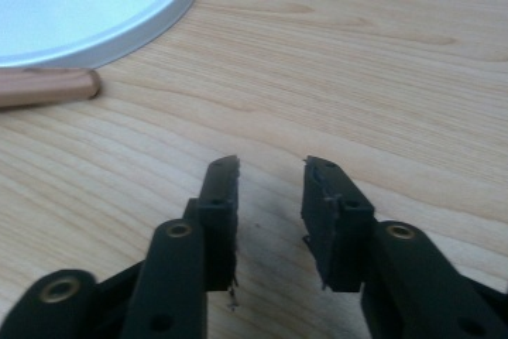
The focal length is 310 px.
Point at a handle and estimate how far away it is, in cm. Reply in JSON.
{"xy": [17, 88], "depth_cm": 13.9}
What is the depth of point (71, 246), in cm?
11.3
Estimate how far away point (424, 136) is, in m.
0.138
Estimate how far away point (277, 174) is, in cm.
12.9
